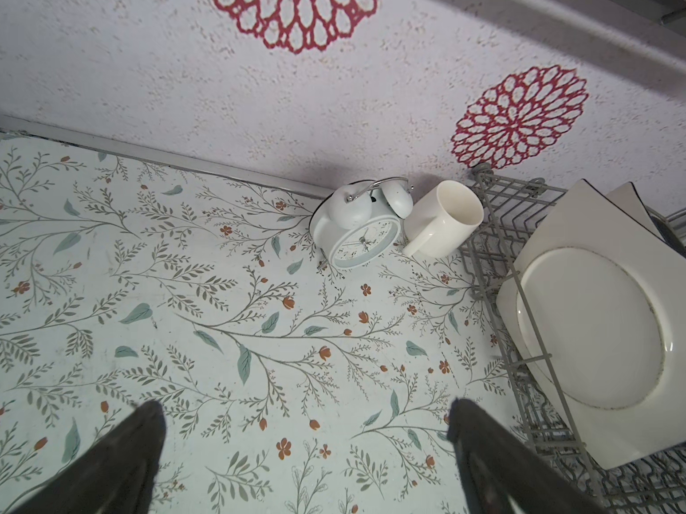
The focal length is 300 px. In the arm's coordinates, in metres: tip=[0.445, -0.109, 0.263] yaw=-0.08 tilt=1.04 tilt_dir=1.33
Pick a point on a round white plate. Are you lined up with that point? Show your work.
Round white plate: pixel (595, 318)
Spot straight below the gripper: (249, 434)
Error right in the picture ≈ 0.342 m
Error up in the picture ≈ 0.099 m
Picture right, in the arm's axes = (cos(yaw), sin(yaw)) = (cos(-0.08), sin(-0.08)) = (0.997, -0.080)
Picture up, in the arm's axes = (-sin(yaw), cos(yaw)) = (0.080, 0.997)
Move = error right × picture right + error up × picture up = 0.342 × (0.997, -0.080) + 0.099 × (0.080, 0.997) = (0.349, 0.071) m
Target = tip + move = (0.445, -0.109) + (0.349, 0.071) = (0.794, -0.038) m
Length of the move = √(0.349² + 0.071²) = 0.356 m
Lined up (within 0.02 m)? 0.356 ≥ 0.02, so no
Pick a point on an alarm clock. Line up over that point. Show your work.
Alarm clock: pixel (356, 222)
Spot straight below the gripper: (249, 434)
Error right in the picture ≈ 0.077 m
Error up in the picture ≈ 0.176 m
Picture right, in the arm's axes = (cos(yaw), sin(yaw)) = (cos(-0.08), sin(-0.08)) = (0.997, -0.080)
Picture up, in the arm's axes = (-sin(yaw), cos(yaw)) = (0.080, 0.997)
Move = error right × picture right + error up × picture up = 0.077 × (0.997, -0.080) + 0.176 × (0.080, 0.997) = (0.091, 0.169) m
Target = tip + move = (0.445, -0.109) + (0.091, 0.169) = (0.536, 0.060) m
Length of the move = √(0.091² + 0.169²) = 0.192 m
Lined up already (within 0.02 m)? 0.192 ≥ 0.02, so no
